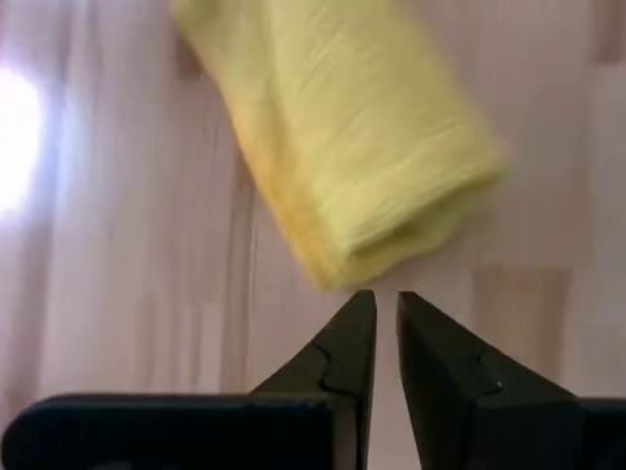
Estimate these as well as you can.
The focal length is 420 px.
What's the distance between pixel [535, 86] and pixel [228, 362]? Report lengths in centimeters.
About 14.8 centimeters apart.
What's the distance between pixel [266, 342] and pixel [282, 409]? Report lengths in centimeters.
About 12.8 centimeters apart.
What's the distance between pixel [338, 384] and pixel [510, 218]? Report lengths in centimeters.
About 10.3 centimeters apart.
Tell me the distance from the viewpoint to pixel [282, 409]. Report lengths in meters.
I'd estimate 0.035 meters.
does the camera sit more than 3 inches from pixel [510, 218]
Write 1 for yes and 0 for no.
1
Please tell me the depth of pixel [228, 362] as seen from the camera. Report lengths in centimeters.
Somewhere near 16.3 centimeters.
